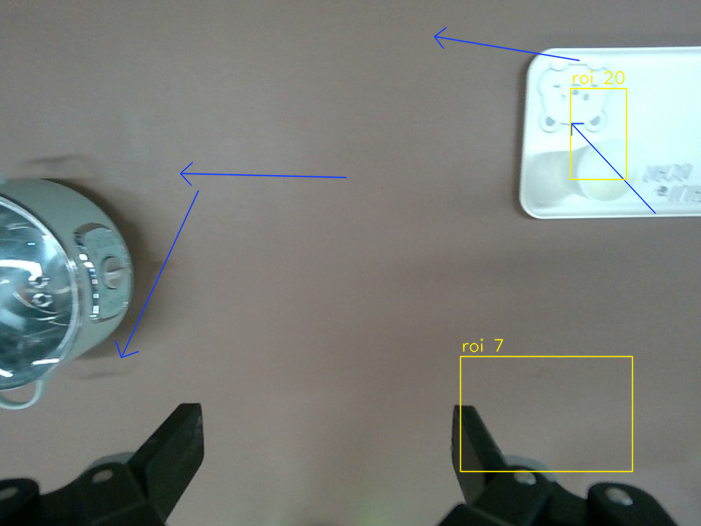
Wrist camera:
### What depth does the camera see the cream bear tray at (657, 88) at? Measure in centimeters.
56.8 cm.

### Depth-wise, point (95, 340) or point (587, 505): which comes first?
Point (587, 505).

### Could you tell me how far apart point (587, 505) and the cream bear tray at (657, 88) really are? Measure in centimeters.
65.9 cm.

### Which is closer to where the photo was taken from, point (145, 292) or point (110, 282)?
Point (110, 282).

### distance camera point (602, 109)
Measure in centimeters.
57.2 cm.

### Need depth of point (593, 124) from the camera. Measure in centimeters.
57.6 cm.

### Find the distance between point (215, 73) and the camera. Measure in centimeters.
55.6 cm.

